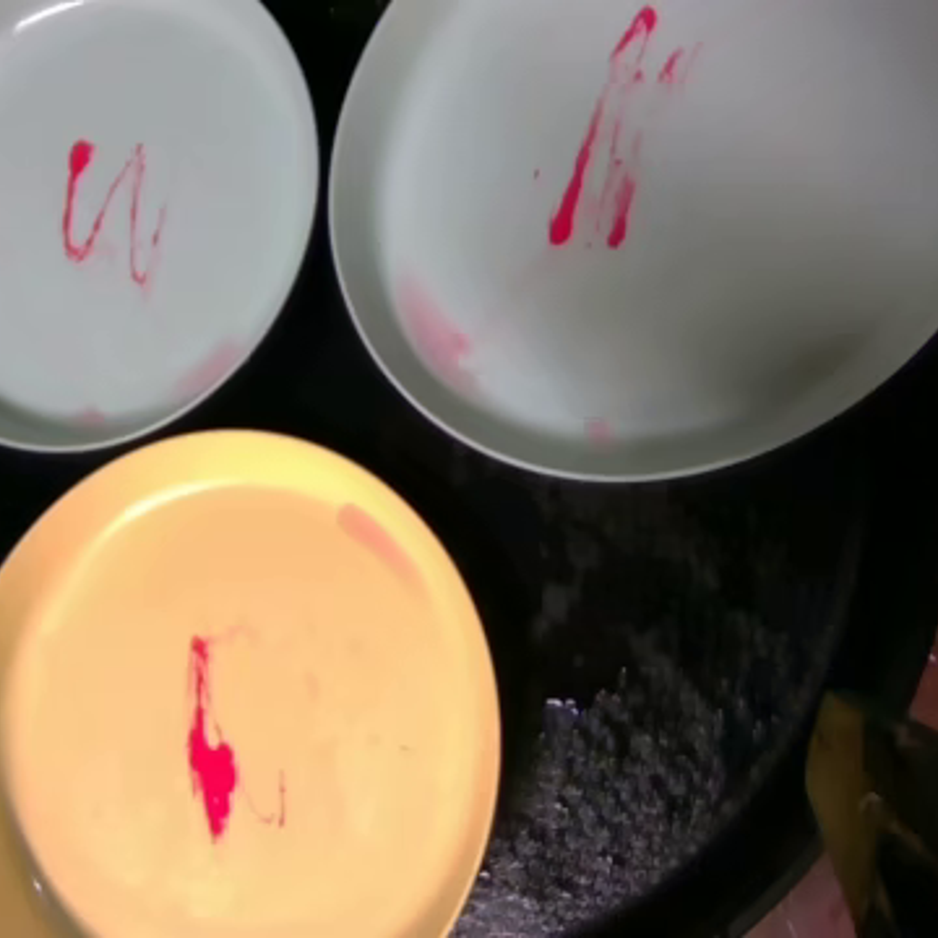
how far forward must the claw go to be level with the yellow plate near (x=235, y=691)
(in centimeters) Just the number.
14
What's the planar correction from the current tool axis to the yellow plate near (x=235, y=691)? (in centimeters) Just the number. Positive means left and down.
+4, +10
